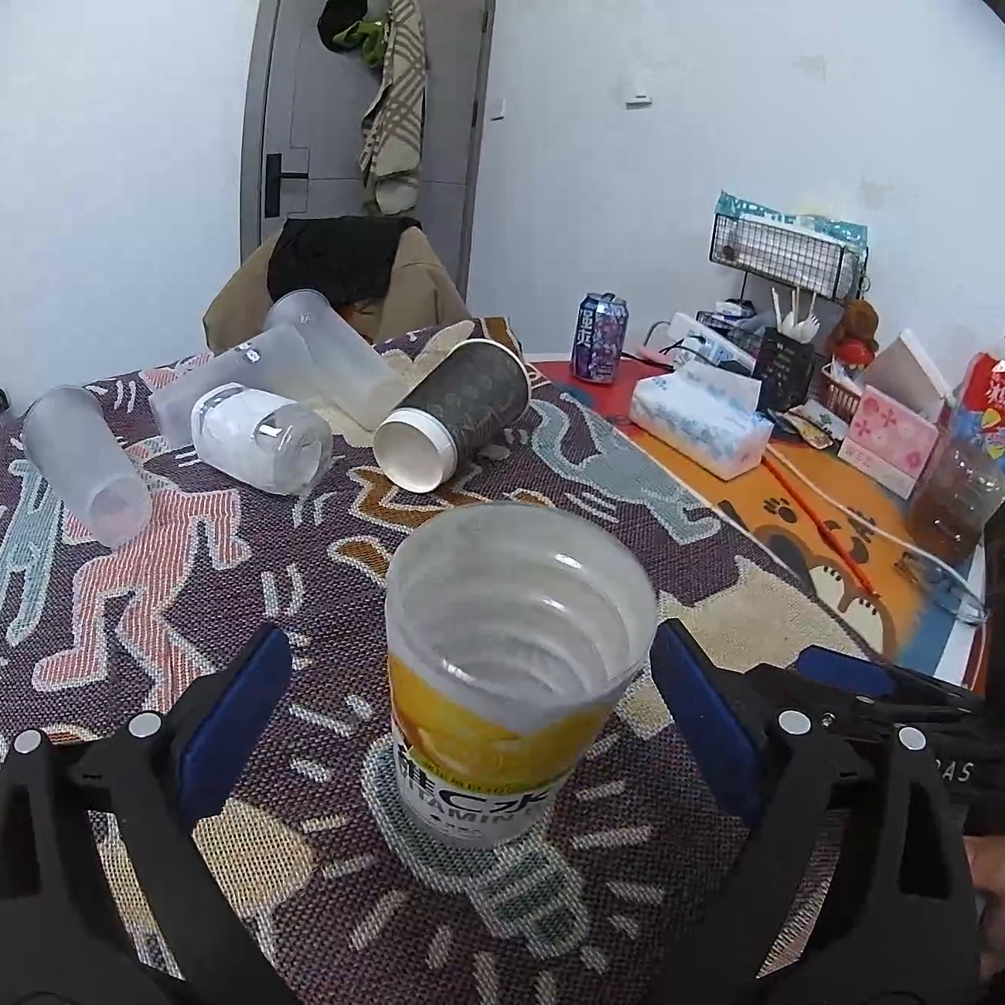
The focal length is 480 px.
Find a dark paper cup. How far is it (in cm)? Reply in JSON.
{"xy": [475, 392], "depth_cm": 36.5}
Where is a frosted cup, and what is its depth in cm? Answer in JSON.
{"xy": [496, 741], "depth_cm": 9.6}
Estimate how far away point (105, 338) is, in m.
1.294
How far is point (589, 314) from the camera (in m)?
0.564
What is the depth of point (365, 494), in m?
0.351
